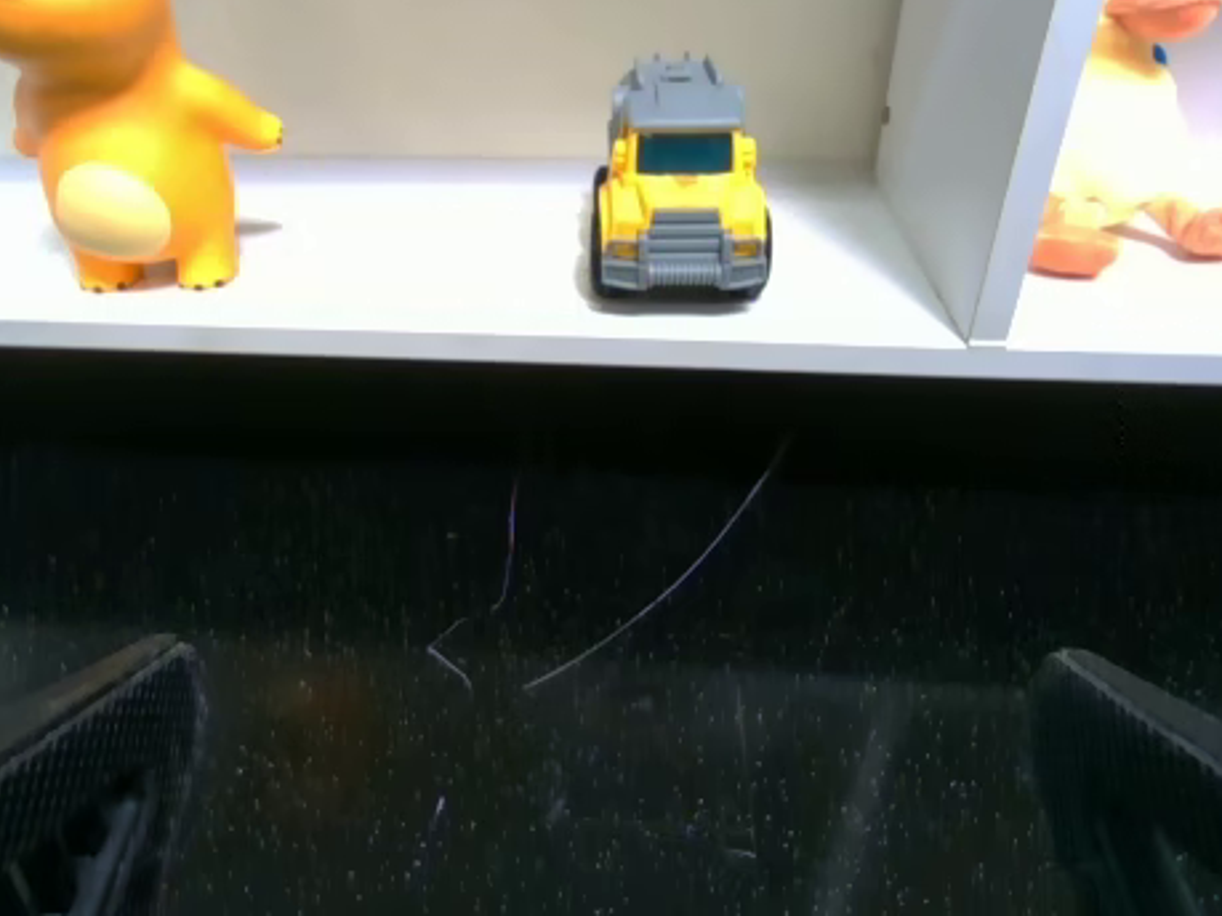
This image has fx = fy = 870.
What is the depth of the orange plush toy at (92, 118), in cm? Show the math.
Physical size ≈ 6.8 cm
Edge pixels: (21, 153), (199, 67)
Size in the image = √((199 − 21)² + (153 − 67)²) = 198 px
Distance = focal length × physical size ÷ size in the image = 870 × 6.8 ÷ 198 = 29.9 cm
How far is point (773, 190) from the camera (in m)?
0.410
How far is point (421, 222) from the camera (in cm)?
38.5
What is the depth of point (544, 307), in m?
0.312
